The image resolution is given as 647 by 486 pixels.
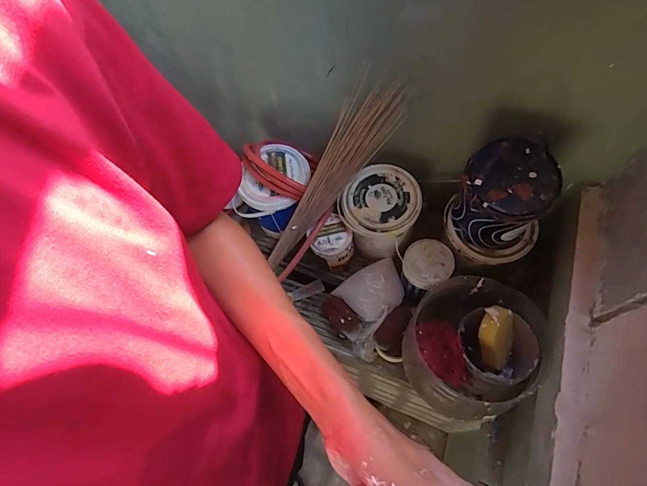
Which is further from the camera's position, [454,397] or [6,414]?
[454,397]

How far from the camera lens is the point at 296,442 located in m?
0.44

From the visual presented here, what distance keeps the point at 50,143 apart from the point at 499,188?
2.042 feet

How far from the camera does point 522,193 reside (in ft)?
2.01

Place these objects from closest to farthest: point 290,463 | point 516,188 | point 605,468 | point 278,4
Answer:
1. point 290,463
2. point 605,468
3. point 516,188
4. point 278,4

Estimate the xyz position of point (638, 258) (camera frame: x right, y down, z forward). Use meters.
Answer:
(0.465, 0.023, 0.547)

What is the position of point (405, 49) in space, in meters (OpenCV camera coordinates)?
(0.147, -0.346, 0.664)

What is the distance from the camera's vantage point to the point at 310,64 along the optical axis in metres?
0.76

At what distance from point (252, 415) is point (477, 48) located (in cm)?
64.0

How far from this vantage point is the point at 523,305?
0.69 metres

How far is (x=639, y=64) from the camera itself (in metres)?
0.53

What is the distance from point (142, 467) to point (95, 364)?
0.09m

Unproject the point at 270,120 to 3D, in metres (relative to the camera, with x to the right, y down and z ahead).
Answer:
(-0.138, -0.320, 0.965)

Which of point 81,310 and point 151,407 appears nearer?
point 81,310

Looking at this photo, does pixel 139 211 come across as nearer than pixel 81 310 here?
No

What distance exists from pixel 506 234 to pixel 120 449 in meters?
0.67

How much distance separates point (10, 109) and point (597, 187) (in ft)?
2.91

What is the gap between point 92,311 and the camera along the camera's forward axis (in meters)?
0.19

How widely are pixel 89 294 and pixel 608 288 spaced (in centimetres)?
70.9

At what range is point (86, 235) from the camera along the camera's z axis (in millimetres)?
181

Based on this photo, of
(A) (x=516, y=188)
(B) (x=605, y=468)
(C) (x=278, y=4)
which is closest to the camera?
(B) (x=605, y=468)

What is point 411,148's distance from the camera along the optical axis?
2.825ft

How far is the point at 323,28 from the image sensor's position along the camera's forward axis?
27.13 inches
